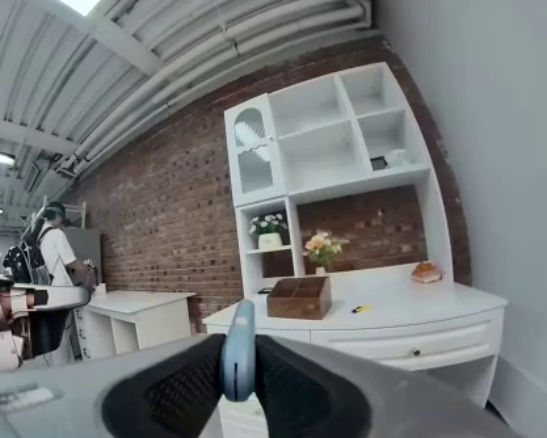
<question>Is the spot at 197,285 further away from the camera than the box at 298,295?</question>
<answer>yes</answer>
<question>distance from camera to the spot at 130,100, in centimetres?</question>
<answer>Estimated at 142.2 centimetres.</answer>
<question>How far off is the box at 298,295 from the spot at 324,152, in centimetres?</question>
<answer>~90.5 centimetres</answer>
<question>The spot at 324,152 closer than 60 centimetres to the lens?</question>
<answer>no</answer>
